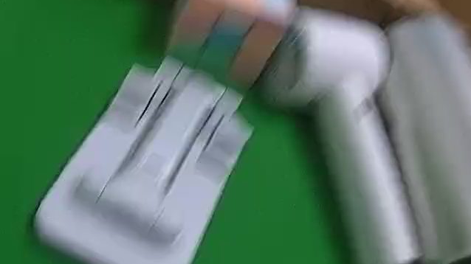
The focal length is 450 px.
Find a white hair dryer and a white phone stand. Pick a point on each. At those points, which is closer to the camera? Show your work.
White hair dryer: at (346, 116), depth ≈ 23.4 cm
White phone stand: at (148, 179), depth ≈ 19.1 cm
Comparison: 19.1 < 23.4
Closer to the camera: white phone stand
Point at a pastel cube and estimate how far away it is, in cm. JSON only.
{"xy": [232, 3], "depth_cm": 22.7}
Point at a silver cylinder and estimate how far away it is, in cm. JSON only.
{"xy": [464, 150], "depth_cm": 20.3}
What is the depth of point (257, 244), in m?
0.212
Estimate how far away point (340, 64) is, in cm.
23.8
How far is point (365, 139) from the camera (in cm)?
22.7
